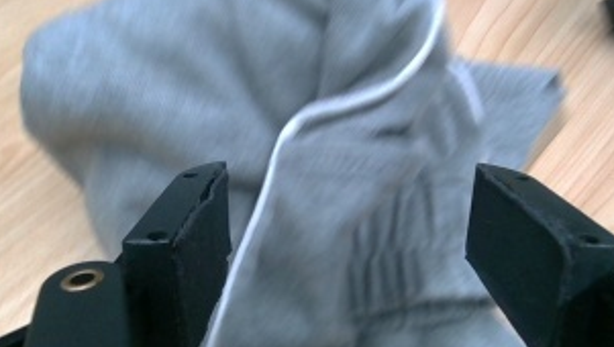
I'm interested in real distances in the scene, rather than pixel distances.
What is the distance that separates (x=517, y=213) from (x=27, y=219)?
0.621 feet

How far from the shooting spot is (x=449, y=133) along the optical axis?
7.48 inches

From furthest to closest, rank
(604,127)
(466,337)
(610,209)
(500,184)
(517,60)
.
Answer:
(517,60), (604,127), (610,209), (466,337), (500,184)

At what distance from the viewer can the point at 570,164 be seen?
7.77 inches

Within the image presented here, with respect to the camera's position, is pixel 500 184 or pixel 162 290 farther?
pixel 500 184

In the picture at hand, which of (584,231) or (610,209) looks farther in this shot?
(610,209)

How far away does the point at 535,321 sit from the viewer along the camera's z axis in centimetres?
7.6

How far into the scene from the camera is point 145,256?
0.224 ft

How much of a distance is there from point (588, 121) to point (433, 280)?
0.387 feet

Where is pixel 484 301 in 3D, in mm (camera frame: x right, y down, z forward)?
(65, 47, 162)

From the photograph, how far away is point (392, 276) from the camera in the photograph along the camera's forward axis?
16.6 cm

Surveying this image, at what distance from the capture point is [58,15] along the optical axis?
10.32 inches

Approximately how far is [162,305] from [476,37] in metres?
0.228

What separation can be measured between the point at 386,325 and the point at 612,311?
0.336ft

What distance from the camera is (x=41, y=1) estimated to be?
26.9cm

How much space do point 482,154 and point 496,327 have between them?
73 millimetres

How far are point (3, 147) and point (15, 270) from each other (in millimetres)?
69

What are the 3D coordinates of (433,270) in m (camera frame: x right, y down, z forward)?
(0.047, 0.036, 0.166)

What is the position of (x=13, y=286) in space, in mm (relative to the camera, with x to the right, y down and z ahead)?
(-114, 44, 171)

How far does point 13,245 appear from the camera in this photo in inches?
7.09

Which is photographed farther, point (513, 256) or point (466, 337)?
point (466, 337)

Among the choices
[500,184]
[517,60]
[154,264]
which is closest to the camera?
[154,264]

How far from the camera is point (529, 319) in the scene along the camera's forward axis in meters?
0.078
